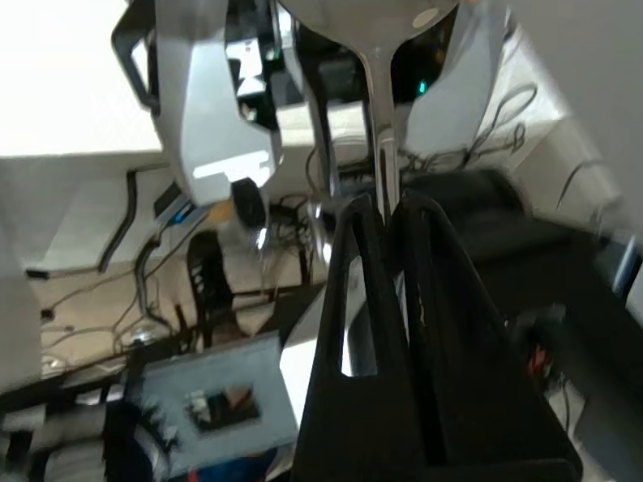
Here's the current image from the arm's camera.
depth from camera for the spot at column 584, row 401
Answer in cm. Its depth is about 34.8 cm.
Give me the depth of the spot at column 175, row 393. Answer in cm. Roughly 39.0 cm from the viewpoint.
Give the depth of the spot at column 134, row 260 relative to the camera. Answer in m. It's roughly 1.503 m from the lens.
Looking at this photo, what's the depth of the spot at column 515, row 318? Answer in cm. The spot at column 515, row 318 sits about 36.3 cm away.
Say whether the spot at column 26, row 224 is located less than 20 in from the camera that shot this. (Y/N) N
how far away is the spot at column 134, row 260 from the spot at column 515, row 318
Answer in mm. Estimated: 1321 mm.
